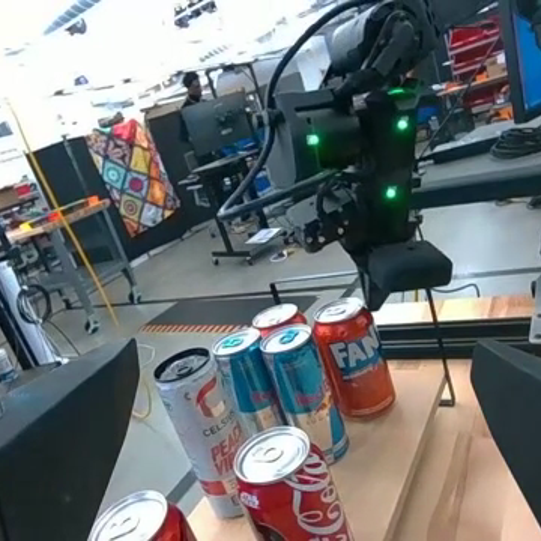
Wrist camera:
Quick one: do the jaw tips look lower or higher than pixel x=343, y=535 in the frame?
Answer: Higher.
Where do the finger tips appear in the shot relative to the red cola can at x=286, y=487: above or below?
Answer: Above.
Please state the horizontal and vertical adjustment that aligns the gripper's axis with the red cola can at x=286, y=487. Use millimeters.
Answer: 4 mm right, then 174 mm down.
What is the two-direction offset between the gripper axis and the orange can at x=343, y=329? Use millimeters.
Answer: 71 mm right, then 167 mm down.
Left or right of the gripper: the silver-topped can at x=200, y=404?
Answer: Left.
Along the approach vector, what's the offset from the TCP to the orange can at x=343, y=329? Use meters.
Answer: Approximately 0.352 m.
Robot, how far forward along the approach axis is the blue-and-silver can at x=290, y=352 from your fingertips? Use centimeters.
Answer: Approximately 29.9 cm.
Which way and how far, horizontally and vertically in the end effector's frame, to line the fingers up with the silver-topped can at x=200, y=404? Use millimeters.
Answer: 65 mm left, then 192 mm down.
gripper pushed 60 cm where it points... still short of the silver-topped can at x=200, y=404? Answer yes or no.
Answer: No.
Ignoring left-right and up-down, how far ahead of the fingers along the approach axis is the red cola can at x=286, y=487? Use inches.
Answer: Approximately 5.7 in.
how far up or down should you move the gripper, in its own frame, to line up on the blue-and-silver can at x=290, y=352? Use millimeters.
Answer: 163 mm down.
